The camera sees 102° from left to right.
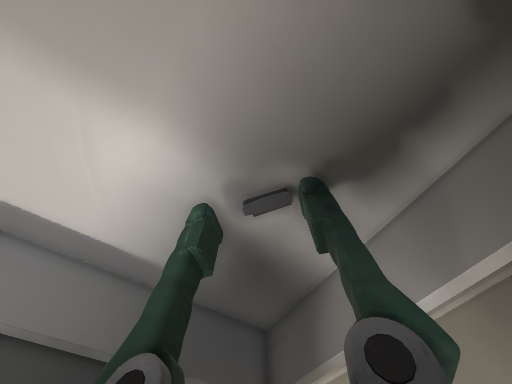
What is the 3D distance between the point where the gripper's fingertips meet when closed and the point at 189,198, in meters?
0.056

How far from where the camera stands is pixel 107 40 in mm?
112

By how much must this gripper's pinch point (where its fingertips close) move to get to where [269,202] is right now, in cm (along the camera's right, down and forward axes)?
(0.8, -0.5, 1.3)

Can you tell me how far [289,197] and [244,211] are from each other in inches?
1.34

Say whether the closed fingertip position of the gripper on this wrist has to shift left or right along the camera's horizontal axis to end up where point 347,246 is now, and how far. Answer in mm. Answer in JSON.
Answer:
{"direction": "right", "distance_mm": 33}

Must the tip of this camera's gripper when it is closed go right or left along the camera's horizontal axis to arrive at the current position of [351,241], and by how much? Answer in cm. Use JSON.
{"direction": "right", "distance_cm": 3.5}

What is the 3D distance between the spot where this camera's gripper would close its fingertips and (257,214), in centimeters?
2.7

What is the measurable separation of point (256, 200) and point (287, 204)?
2.6cm

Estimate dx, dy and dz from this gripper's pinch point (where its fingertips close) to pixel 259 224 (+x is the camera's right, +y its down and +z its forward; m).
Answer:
(0.001, 0.014, 0.032)

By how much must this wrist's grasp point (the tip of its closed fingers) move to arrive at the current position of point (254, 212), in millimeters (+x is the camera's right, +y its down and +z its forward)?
(-3, 3, 17)

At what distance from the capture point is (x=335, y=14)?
10.7 cm

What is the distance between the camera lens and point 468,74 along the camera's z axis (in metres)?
0.119

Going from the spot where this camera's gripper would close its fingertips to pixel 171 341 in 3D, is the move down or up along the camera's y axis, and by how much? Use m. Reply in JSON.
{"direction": "down", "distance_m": 0.040}

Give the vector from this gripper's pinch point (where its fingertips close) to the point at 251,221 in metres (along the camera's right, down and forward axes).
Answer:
(-0.005, 0.011, 0.031)

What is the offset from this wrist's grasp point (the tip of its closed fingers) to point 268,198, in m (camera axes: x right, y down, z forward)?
(0.007, -0.008, 0.012)

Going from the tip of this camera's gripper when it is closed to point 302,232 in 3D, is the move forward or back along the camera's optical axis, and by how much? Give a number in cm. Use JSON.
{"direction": "forward", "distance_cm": 3.6}

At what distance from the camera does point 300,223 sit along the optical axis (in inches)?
6.56

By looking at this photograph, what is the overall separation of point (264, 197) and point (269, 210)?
1.7 centimetres

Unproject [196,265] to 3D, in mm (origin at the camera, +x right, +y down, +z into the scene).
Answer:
(-30, 37, 105)

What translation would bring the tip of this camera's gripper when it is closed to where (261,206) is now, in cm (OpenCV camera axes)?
(0.3, -0.2, 1.5)
